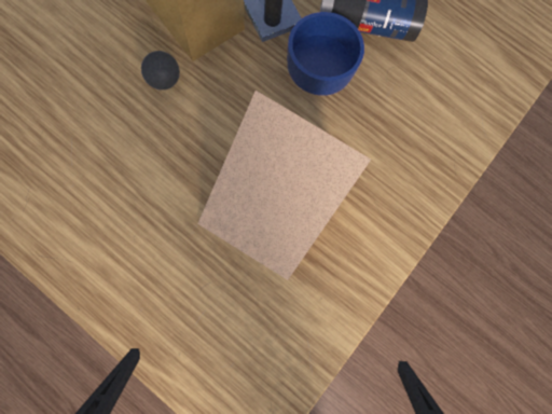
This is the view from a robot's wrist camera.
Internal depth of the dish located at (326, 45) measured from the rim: 34 mm
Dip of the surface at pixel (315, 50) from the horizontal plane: 0 degrees
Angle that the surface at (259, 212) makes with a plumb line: 45 degrees
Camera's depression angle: 78 degrees
